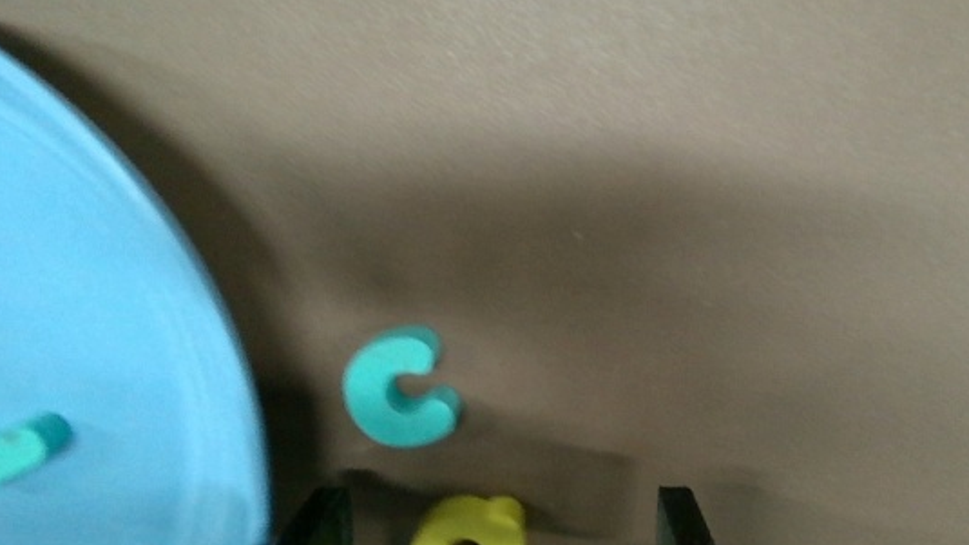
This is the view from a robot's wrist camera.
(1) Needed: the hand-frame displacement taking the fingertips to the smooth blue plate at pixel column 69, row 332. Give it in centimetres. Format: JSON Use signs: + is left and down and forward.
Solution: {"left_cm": 9.0, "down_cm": -4.6, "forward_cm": -1.4}
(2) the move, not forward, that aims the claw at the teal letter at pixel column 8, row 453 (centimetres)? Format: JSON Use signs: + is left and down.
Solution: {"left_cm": 10.3, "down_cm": -2.1}
